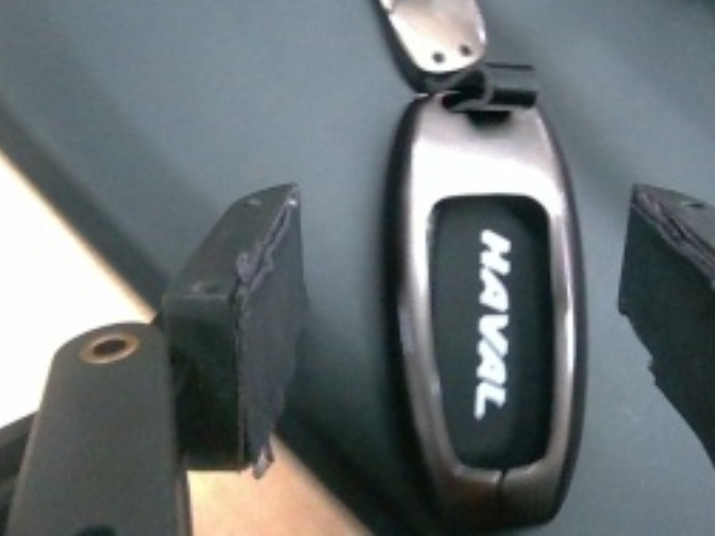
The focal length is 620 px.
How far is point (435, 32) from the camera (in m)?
0.147
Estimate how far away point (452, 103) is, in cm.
12.3
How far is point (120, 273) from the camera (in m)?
0.133
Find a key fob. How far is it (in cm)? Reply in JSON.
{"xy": [489, 268], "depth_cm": 11.1}
